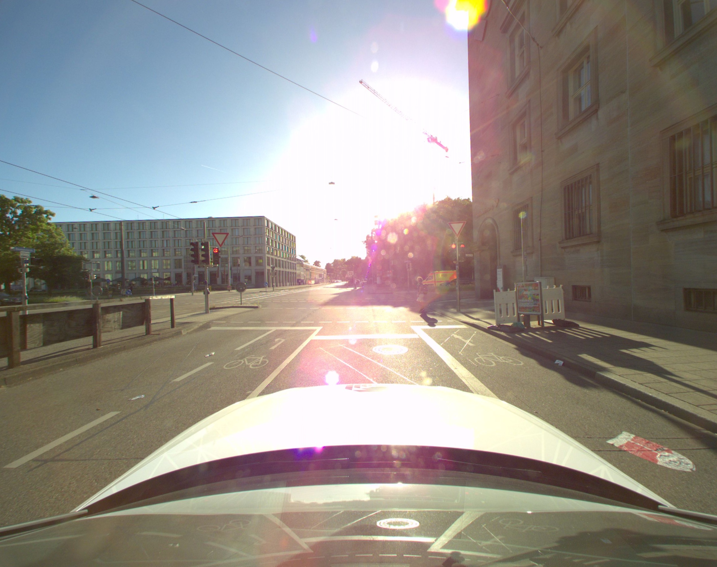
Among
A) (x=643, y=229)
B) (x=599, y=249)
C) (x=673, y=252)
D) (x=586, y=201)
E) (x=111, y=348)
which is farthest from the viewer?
(x=586, y=201)

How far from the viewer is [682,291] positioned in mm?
6360

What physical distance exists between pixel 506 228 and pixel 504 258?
156 cm

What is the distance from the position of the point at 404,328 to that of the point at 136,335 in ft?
25.6

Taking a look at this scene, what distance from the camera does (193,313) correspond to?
14011 mm

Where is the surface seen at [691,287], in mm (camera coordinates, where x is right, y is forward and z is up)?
(7585, 6200, -126)

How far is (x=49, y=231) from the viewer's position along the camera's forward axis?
4020 centimetres

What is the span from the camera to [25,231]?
1674 inches

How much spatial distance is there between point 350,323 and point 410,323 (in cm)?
215

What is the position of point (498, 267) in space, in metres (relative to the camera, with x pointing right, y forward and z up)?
(7.20, 14.33, 0.76)

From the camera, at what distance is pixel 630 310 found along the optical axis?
7.57 m

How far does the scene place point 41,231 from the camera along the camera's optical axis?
4259cm

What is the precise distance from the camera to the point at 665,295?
6658mm

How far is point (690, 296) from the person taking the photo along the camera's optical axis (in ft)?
20.8

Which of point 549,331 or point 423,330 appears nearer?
point 549,331

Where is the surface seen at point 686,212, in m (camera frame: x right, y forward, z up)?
(7.42, 6.17, 1.58)

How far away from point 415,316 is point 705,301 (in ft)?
26.0

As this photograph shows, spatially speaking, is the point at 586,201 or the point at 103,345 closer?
the point at 103,345

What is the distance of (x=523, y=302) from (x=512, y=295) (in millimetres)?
333

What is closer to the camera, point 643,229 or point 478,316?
point 643,229

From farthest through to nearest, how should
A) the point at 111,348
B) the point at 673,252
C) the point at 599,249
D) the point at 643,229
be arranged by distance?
the point at 599,249 → the point at 643,229 → the point at 673,252 → the point at 111,348

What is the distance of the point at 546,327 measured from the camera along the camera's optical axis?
7.37 m

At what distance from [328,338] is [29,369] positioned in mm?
5537
